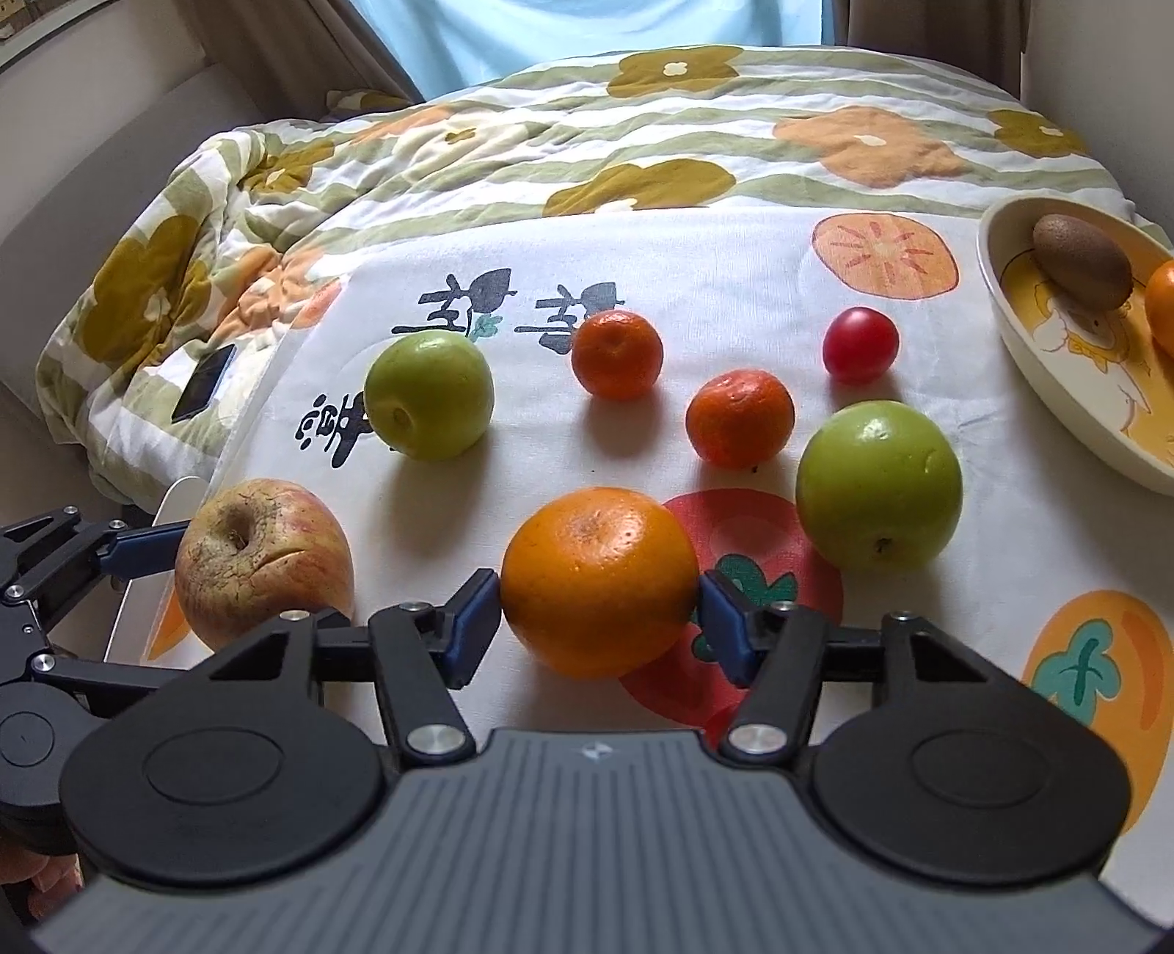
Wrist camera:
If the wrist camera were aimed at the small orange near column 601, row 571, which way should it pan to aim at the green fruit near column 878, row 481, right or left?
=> Right.
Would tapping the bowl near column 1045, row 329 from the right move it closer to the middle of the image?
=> Yes.
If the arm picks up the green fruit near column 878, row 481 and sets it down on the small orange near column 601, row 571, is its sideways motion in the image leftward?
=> Yes.
